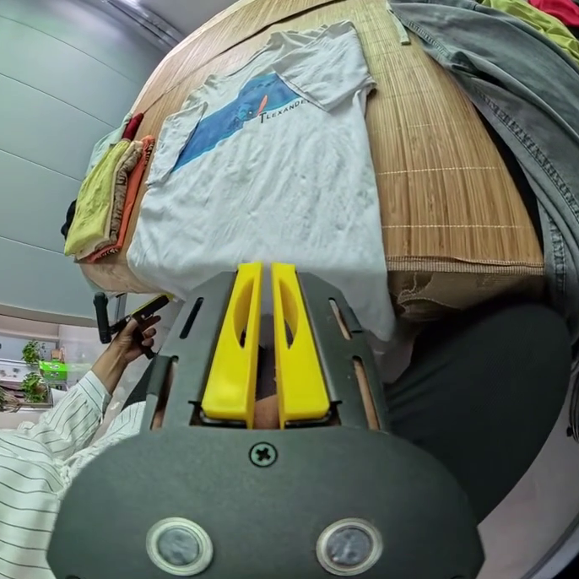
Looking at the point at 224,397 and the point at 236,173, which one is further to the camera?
the point at 236,173

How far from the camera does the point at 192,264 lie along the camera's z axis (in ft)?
1.202

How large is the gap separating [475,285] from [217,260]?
12.94 inches

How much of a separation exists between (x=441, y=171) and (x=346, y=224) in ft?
0.408

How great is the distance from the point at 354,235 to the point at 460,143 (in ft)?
0.560

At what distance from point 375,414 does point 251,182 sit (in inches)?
13.66

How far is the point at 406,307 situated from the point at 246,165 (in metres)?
0.318

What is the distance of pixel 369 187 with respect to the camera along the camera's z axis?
238 mm

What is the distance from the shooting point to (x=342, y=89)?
0.882 ft

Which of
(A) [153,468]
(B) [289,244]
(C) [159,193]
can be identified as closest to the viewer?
(A) [153,468]

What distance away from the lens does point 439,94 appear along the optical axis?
0.210 m

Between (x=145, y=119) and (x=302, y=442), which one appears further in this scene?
(x=145, y=119)

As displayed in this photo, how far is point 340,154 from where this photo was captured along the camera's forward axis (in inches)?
10.41

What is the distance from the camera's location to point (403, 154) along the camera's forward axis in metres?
0.232

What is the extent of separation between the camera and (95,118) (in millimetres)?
1126

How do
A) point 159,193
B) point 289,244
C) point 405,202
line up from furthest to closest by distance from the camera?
point 159,193, point 289,244, point 405,202

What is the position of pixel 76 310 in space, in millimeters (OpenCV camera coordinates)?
(-1534, 176, 1268)

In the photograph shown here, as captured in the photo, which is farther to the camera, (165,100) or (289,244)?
(165,100)

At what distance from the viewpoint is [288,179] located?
30.0 centimetres

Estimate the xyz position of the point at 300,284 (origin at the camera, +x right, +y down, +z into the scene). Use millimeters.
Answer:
(5, -2, 104)

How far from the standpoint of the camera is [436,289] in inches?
8.89

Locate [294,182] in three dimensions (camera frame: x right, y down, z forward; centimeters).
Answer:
(0.8, -14.1, 29.4)

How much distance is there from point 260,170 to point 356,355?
33.3cm
